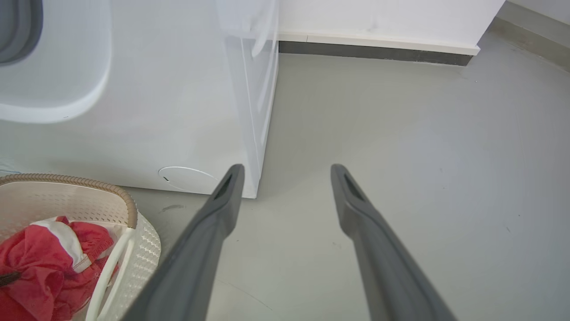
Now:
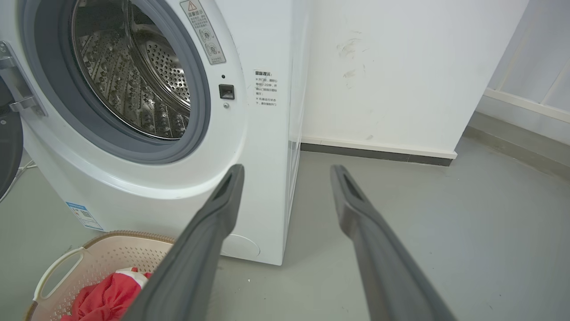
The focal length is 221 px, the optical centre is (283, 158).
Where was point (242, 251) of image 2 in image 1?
[201, 186]
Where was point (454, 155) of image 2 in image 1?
[476, 50]
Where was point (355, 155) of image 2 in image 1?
[351, 56]
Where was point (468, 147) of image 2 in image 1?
[489, 42]
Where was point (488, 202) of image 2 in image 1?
[510, 109]
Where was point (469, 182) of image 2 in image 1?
[489, 85]
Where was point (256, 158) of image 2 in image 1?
[153, 20]
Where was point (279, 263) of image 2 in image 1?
[253, 195]
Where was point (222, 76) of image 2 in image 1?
out of view
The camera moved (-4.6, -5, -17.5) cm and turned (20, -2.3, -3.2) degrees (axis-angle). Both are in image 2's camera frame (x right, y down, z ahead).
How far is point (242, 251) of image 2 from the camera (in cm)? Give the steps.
In image 1: (201, 186)
Lens distortion: small
With the camera's turn undone = (201, 186) rotated by (-20, 2.3, 3.2) degrees = (199, 265)
Disparity in x = 199 - 242 = -43 px
Pixels from centre = 199 - 283 = -84 px
Depth = (focal length × move right - pixels from centre × move ahead) / disparity = (221 × (-4.6) - (-84) × (-17.5)) / (-43) = (-1016.6 - 1470) / (-43) = -2486.6 / (-43) = 57.8 cm
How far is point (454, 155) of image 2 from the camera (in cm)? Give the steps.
In image 1: (476, 50)
Lens distortion: too large to triangulate
Estimated depth ≈ 92.6 cm
